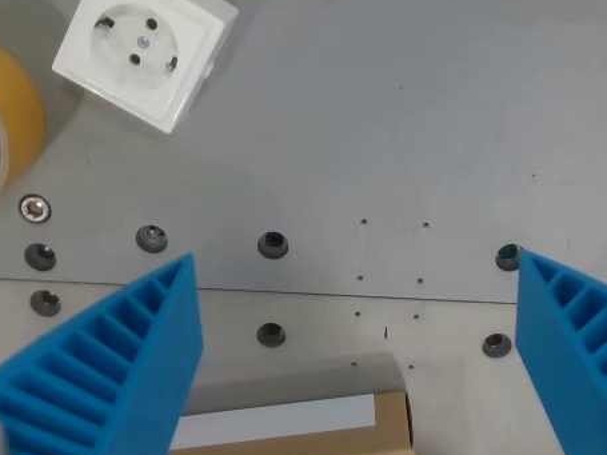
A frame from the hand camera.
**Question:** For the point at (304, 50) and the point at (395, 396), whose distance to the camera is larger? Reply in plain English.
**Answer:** Of the pair the point at (304, 50) and the point at (395, 396), the one farther out is the point at (395, 396).

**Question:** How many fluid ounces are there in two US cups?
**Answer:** There are 16 US fluid ounces in two US cups.

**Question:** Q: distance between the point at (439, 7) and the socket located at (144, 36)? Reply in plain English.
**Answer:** The direct distance between the point at (439, 7) and the socket located at (144, 36) works out to 5.8 in.

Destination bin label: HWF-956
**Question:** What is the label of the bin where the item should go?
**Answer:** The destination bin label is HWF-956.

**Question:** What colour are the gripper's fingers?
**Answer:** Bright blue

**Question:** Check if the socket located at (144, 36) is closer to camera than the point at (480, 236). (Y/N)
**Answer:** Y

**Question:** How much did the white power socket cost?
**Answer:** I can't tell the price of the socket from the photo.

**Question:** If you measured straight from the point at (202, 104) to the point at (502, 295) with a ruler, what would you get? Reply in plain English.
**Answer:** The distance of the point at (202, 104) from the point at (502, 295) is about 8.2 in.

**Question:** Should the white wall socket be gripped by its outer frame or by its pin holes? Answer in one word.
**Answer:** Frame

